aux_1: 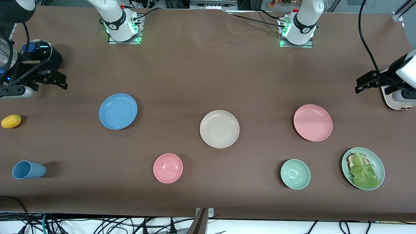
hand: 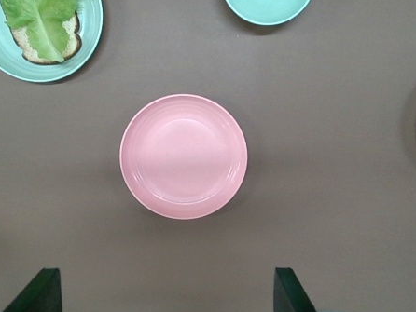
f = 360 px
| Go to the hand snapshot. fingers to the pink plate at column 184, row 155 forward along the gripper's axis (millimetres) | 421 |
